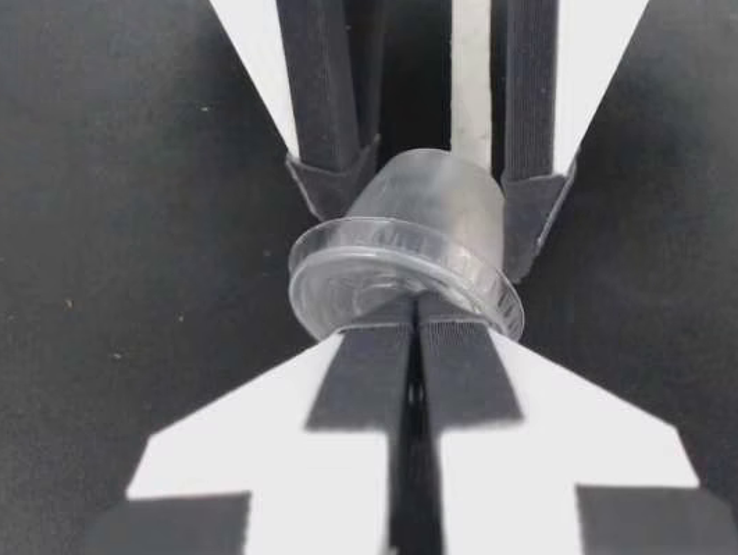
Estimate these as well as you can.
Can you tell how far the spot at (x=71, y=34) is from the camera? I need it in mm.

~213 millimeters

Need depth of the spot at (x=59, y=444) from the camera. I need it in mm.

~189 millimeters

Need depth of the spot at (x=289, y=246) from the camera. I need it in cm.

~19.4 centimeters

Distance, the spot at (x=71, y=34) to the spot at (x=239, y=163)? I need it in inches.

~2.1 inches

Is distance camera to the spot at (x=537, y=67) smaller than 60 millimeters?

no

